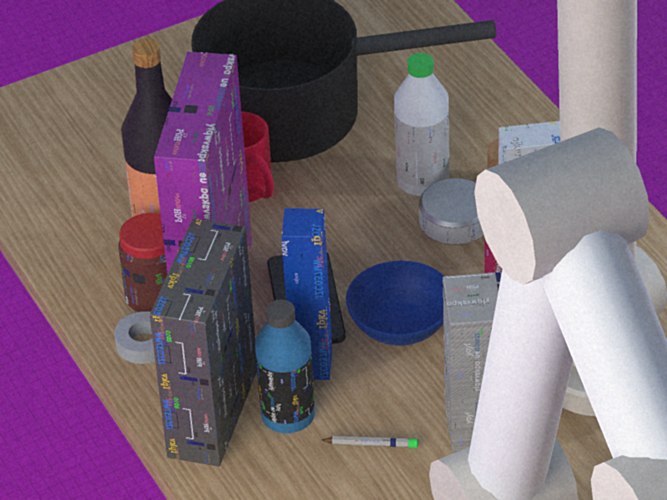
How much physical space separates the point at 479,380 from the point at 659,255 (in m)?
0.383

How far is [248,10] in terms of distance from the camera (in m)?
3.199

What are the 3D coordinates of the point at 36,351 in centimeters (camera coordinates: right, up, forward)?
(-46.7, -15.9, 407.3)

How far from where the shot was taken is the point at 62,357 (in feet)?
13.321

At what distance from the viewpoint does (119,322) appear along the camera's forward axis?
2904 millimetres

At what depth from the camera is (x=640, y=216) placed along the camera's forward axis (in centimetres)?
210.9

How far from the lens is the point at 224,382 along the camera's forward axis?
2.729 metres

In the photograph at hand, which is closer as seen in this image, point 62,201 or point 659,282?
point 659,282

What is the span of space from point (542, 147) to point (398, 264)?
0.213m

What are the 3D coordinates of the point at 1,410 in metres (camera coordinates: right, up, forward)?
(-0.511, -0.247, 3.982)

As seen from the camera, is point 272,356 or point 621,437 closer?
point 621,437

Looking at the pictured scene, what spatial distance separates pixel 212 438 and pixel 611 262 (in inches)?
29.71

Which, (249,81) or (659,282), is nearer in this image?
(659,282)

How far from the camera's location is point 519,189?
2076 millimetres

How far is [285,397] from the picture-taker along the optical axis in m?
2.756

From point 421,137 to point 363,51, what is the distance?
16.0cm

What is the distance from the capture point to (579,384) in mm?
2783
